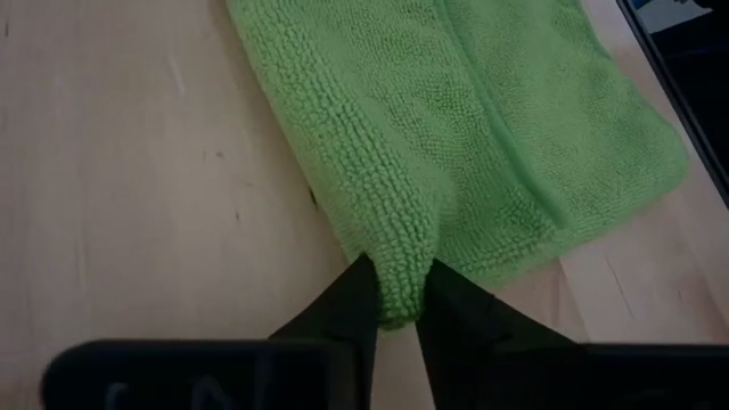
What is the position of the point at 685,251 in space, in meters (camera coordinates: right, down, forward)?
(0.158, 0.021, 0.181)

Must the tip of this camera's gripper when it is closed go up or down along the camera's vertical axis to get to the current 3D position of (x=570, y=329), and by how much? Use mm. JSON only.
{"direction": "down", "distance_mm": 26}

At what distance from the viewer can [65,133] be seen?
95 mm

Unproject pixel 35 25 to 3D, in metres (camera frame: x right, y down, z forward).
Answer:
(-0.093, -0.051, 0.102)

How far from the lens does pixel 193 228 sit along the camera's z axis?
0.10 meters

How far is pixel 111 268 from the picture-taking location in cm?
8.8

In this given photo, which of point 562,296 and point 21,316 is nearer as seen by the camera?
point 21,316

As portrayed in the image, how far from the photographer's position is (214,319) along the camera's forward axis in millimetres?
93

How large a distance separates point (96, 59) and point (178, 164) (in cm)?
3.9

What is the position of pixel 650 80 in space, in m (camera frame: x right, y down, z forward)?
(0.181, -0.082, 0.233)

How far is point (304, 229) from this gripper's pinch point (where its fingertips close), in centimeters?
3.2

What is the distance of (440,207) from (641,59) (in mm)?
218

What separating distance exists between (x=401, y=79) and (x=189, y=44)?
0.07m

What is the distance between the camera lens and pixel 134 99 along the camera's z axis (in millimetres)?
105

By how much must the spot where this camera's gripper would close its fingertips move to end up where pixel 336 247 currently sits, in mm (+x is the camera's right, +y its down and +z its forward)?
(-19, -7, 3)

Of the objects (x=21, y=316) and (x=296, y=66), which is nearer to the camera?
(x=21, y=316)

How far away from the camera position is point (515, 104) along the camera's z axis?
0.16m

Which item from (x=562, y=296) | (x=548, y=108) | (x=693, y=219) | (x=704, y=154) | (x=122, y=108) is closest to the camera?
(x=122, y=108)

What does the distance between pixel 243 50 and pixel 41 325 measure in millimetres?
96

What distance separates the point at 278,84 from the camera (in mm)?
113

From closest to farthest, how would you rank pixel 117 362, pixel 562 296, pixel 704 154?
pixel 117 362 < pixel 562 296 < pixel 704 154

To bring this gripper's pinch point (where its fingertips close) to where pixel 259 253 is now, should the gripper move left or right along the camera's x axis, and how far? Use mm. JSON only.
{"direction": "left", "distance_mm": 40}

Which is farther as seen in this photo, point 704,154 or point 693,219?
point 704,154

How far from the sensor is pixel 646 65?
0.783ft

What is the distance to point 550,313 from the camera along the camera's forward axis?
135 millimetres

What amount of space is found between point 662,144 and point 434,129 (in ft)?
0.45
